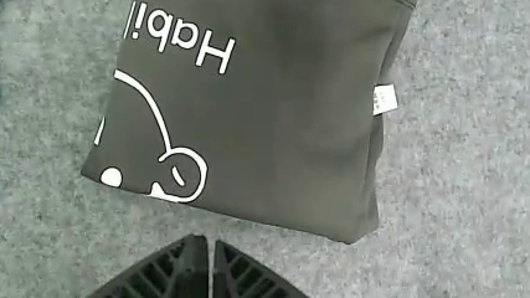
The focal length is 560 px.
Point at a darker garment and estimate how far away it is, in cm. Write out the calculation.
Pixel: (267, 21)
Edges: (127, 19), (385, 80)
Apparent size = √((385 − 127)² + (80 − 19)²) = 265 px
Physical size ≈ 14.1 cm
Depth = focal length × physical size ÷ apparent size = 560 × 14.1 ÷ 265 = 29.8 cm
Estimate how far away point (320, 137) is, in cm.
30.0
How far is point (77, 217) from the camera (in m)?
0.287
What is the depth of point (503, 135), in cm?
35.9
